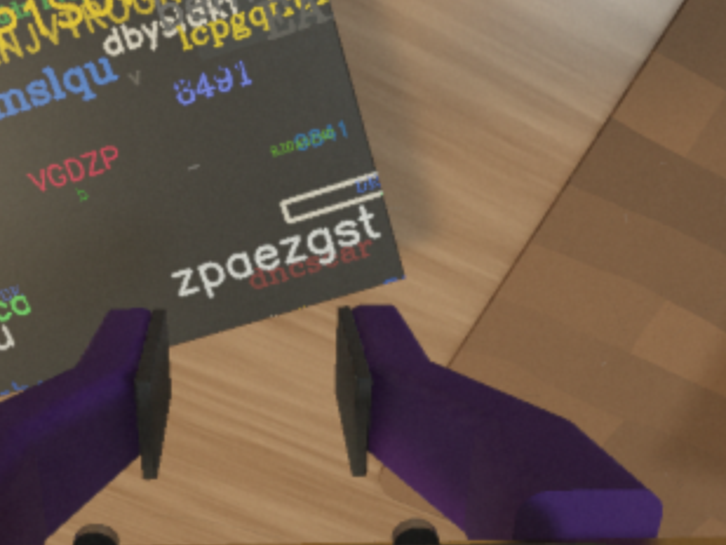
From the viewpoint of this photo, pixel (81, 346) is 215 millimetres away.
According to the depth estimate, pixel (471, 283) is 250 millimetres from the camera.
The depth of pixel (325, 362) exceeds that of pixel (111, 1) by 78 millimetres.
